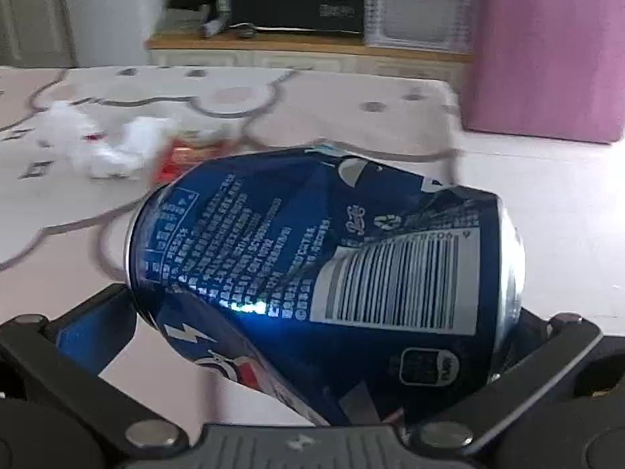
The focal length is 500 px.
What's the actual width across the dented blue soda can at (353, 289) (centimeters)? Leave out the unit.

6.3

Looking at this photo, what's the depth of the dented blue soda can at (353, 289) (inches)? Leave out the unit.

3.9

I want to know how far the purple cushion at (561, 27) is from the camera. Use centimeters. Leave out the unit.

162.2

